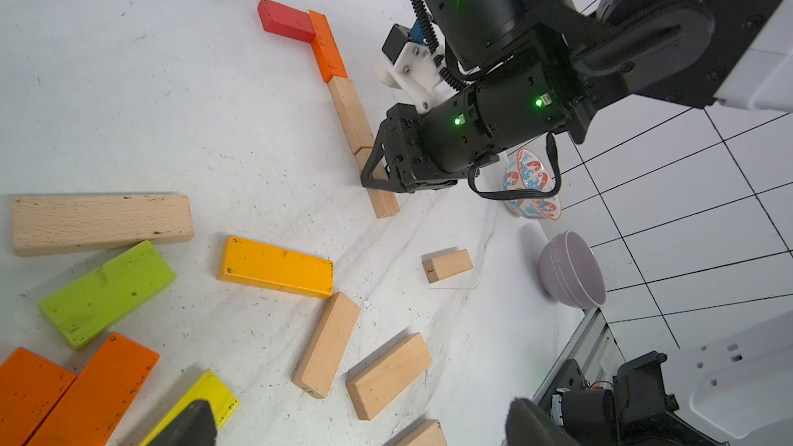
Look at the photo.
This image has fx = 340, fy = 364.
[request] open gripper how much for the wood block at (59, 224)? Roughly is fine. Reply in plain English.
[reply] The span of the wood block at (59, 224) from edge to edge is 3 centimetres.
[request] The yellow block at (260, 265): how long? Roughly is fine. Reply in plain English.
[reply] End to end, the yellow block at (260, 265) spans about 9 centimetres.
[request] How much distance separates the camera from the yellow block at (260, 265)? Roughly is fine. Reply in plain English.
[reply] The distance from the camera to the yellow block at (260, 265) is 25 centimetres.
[request] What's the straight distance from the green block at (102, 295) over to the wood block at (59, 224)? Roughly is fine. Reply in plain English.
[reply] Measured point to point, the green block at (102, 295) and the wood block at (59, 224) are 4 centimetres apart.
